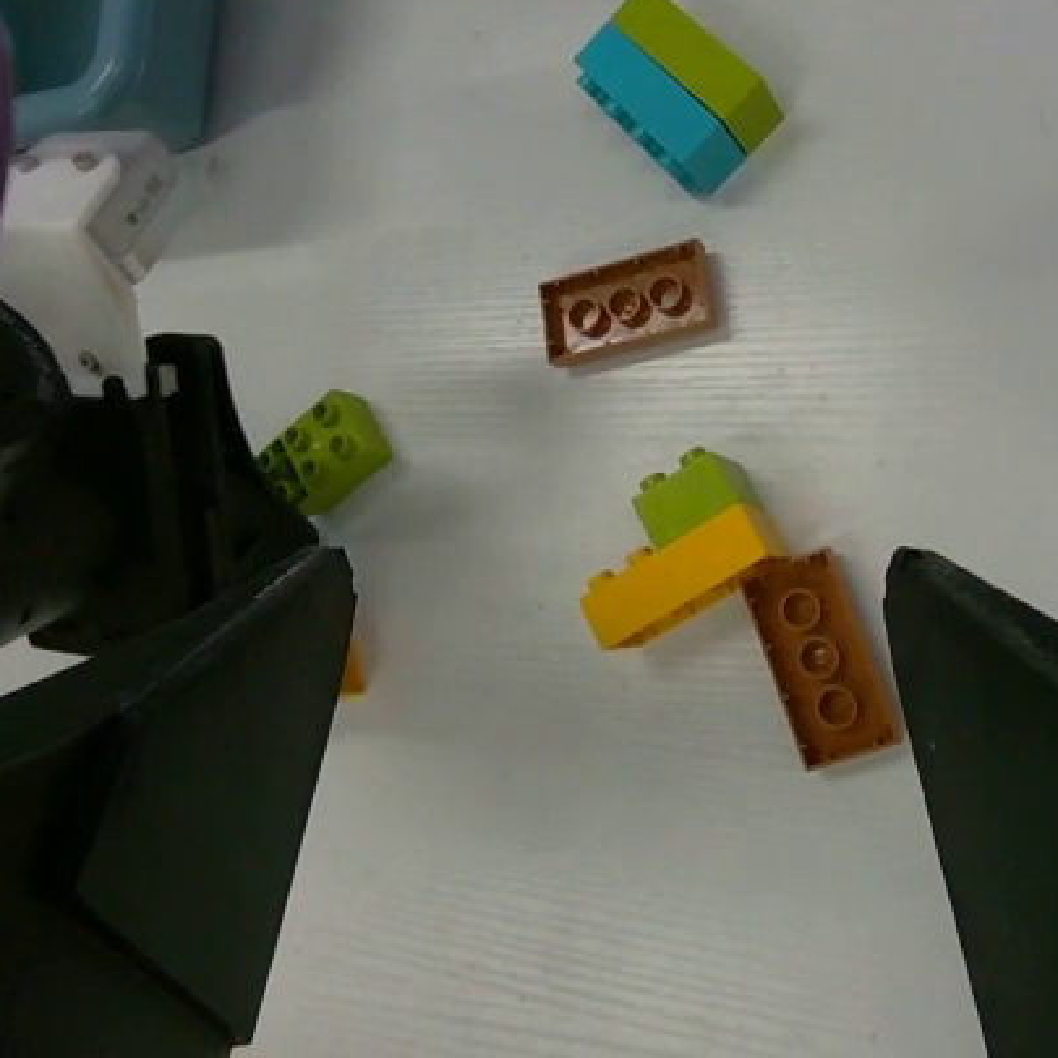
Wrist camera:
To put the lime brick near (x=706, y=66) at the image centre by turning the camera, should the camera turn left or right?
right

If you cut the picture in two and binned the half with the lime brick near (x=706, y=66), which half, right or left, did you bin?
right

